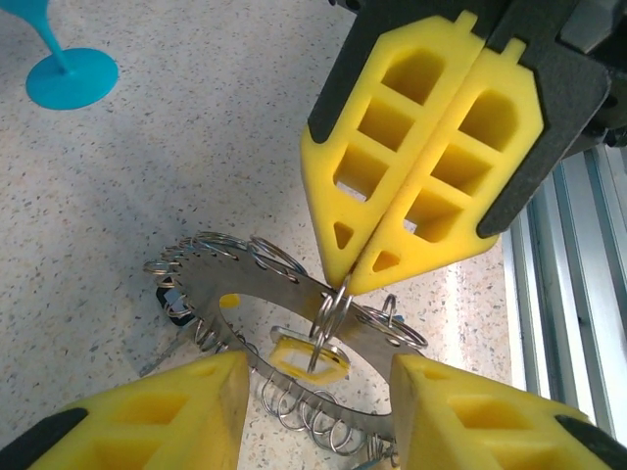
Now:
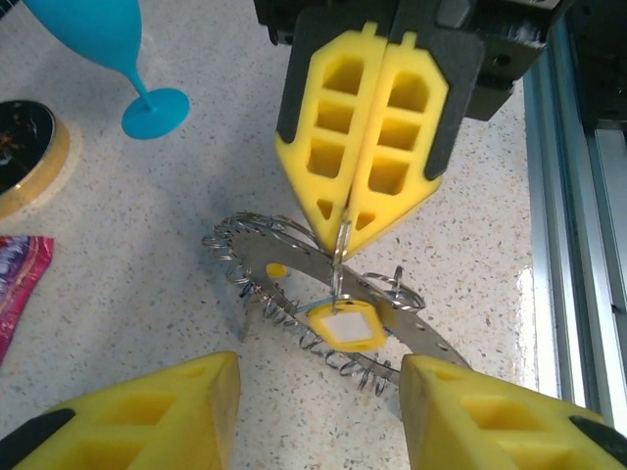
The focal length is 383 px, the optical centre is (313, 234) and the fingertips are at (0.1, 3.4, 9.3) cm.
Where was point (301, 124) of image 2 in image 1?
[340, 123]
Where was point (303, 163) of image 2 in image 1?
[330, 172]
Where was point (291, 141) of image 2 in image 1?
[322, 141]
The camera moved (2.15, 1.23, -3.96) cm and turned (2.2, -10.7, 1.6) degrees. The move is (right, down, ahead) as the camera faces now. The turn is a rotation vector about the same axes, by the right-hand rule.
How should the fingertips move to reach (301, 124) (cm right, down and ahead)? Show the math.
Same point in image 1: (340, 123)
Lens distortion: small
Without the rotation = (340, 123) rotated by (-2.2, 10.7, -1.6) degrees = (410, 134)
Parallax in x = 410 - 301 = 109 px
Pixels from centre = 410 - 313 = 97 px
Depth = (focal length * move right - pixels from centre * move ahead) / parallax = (383 * 2.15 - 97 * (-3.96)) / 109 = (823.45 - (-384.12)) / 109 = 1207.57 / 109 = 11.1 cm
Right of the camera = (x - centre x) * depth / focal length = (301 - 313) * 11.1 / 383 = -0.3 cm
Down from the camera = (y - centre y) * depth / focal length = (124 - 234) * 11.1 / 383 = -3.2 cm
From the fingertips = (right, down, depth) - fingertips = (-0.3, -3.2, 11.1) - (0.1, 3.4, 9.3) = (-0.4, -6.6, 1.8) cm
Between the fingers? no
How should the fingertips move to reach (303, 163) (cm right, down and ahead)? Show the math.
Same point in image 1: (330, 172)
Lens distortion: small
Without the rotation = (330, 172) rotated by (-2.2, 10.7, -1.6) degrees = (401, 184)
Parallax in x = 401 - 303 = 98 px
Pixels from centre = 401 - 313 = 88 px
Depth = (focal length * move right - pixels from centre * move ahead) / parallax = (383 * 2.15 - 88 * (-3.96)) / 98 = (823.45 - (-348.48)) / 98 = 1171.93 / 98 = 12.0 cm
Right of the camera = (x - centre x) * depth / focal length = (303 - 313) * 12.0 / 383 = -0.3 cm
Down from the camera = (y - centre y) * depth / focal length = (163 - 234) * 12.0 / 383 = -2.2 cm
From the fingertips = (right, down, depth) - fingertips = (-0.3, -2.2, 12.0) - (0.1, 3.4, 9.3) = (-0.4, -5.6, 2.7) cm
Between the fingers? no
